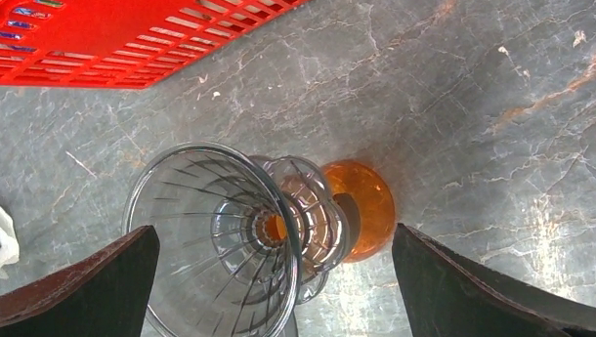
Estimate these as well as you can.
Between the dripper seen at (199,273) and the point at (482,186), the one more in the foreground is the dripper seen at (199,273).
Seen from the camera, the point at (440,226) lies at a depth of 349 mm.
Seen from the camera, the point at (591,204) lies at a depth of 305 mm.
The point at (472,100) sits 338 mm from the camera.
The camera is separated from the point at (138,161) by 493 mm.
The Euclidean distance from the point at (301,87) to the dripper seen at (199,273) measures 220 mm.
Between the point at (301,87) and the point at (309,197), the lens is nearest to the point at (309,197).
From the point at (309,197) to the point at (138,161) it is 307 mm.
